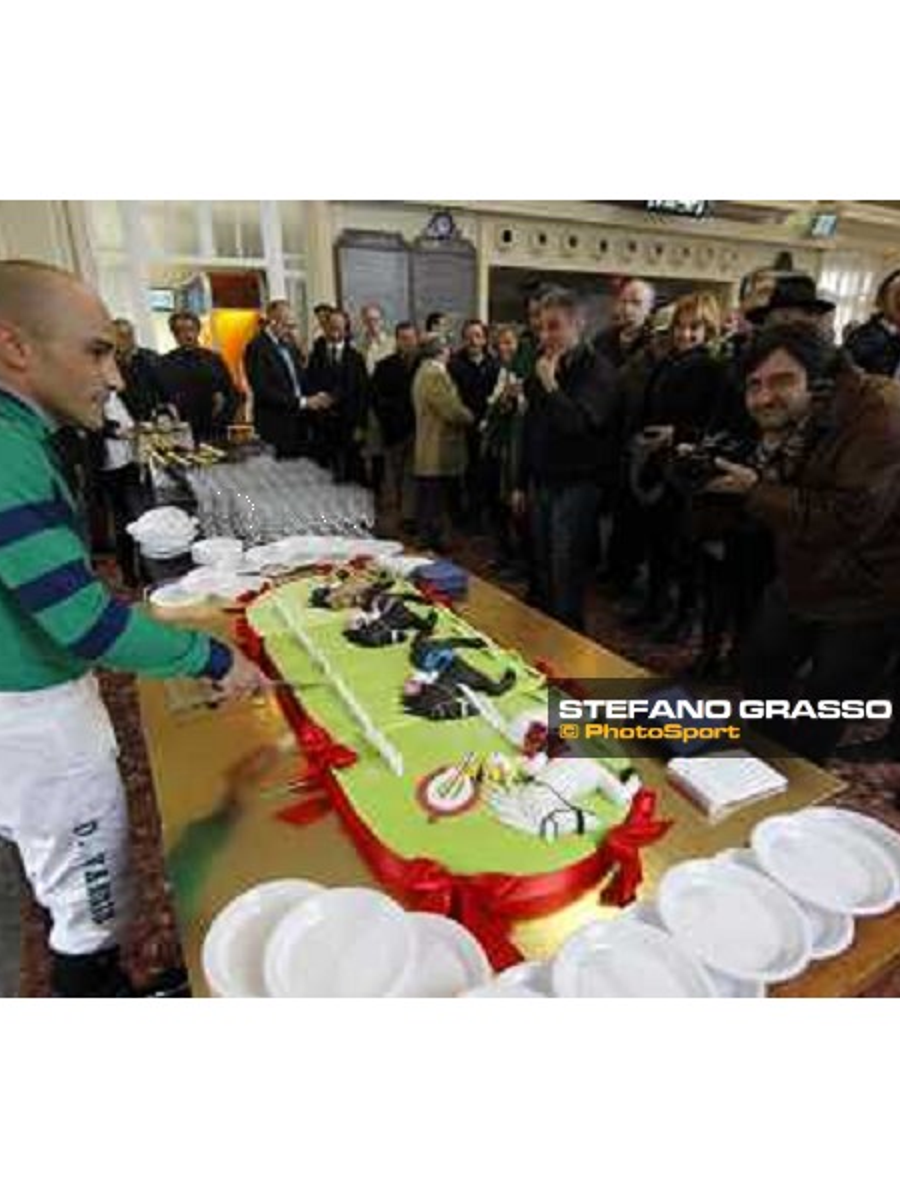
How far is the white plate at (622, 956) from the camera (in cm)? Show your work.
Endpoints: (550, 980), (712, 980)
Physical size ≈ 19.4 cm
Size in pixels = 712 - 550 = 162 px
Focal length ≈ 680 px
Distance from the camera = focal length × physical size / size in pixels = 680 × 19.4 / 162 = 81.4 cm
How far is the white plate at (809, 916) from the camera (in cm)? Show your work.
Endpoints: (714, 857), (852, 944)
Physical size ≈ 20.8 cm
Size in pixels = √((852 - 714)² + (944 - 857)²) = 163 px
Distance from the camera = focal length × physical size / size in pixels = 680 × 20.8 / 163 = 86.8 cm
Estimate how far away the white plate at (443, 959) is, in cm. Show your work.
Endpoints: (410, 972), (492, 972)
Physical size ≈ 9.9 cm
Size in pixels = 492 - 410 = 82 px
Distance from the camera = focal length × physical size / size in pixels = 680 × 9.9 / 82 = 82.1 cm
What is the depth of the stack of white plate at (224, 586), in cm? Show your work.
Endpoints: (182, 580), (265, 583)
Physical size ≈ 24.2 cm
Size in pixels = √((265 - 182)² + (583 - 580)²) = 83 px
Distance from the camera = focal length × physical size / size in pixels = 680 × 24.2 / 83 = 198.3 cm
